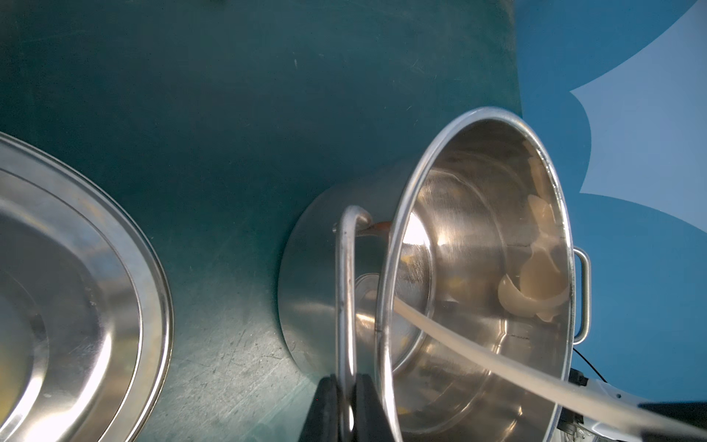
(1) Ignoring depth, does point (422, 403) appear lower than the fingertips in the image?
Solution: yes
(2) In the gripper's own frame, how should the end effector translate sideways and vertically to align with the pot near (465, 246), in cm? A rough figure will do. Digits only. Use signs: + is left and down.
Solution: (-15, 7)
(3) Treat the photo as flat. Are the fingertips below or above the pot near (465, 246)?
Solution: below
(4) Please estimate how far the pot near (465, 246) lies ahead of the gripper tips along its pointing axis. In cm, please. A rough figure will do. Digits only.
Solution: 21
